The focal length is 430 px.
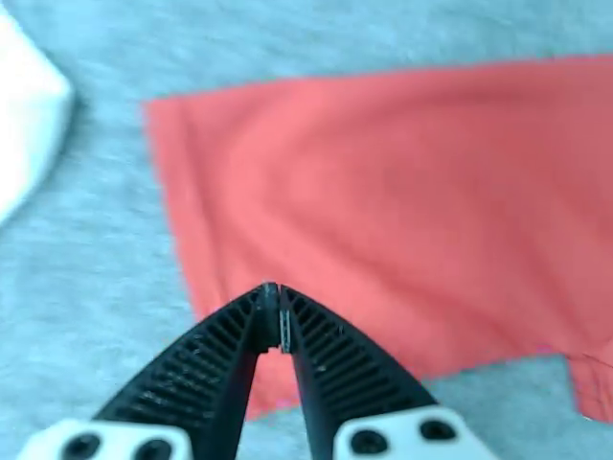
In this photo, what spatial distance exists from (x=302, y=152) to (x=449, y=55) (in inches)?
3.59

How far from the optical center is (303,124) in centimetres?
21.2

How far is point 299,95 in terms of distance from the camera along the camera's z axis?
21.1cm

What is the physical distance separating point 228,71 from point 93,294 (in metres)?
0.129

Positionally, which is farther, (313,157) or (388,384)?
(313,157)

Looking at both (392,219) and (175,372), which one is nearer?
(175,372)

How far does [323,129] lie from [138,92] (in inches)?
3.60

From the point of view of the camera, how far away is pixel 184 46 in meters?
0.211

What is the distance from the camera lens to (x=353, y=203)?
8.50 inches

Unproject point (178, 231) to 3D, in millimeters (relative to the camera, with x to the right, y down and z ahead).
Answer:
(-58, 3, 216)

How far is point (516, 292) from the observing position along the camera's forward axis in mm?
221

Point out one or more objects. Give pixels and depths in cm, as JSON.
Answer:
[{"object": "red shirt", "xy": [402, 201], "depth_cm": 21.7}]

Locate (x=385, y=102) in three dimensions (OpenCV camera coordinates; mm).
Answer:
(44, -61, 213)

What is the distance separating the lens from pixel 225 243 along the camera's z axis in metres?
0.215

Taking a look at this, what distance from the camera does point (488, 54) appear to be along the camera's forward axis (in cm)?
21.7

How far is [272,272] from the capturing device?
217mm

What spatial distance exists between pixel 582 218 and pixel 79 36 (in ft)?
0.863

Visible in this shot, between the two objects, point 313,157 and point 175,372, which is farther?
point 313,157
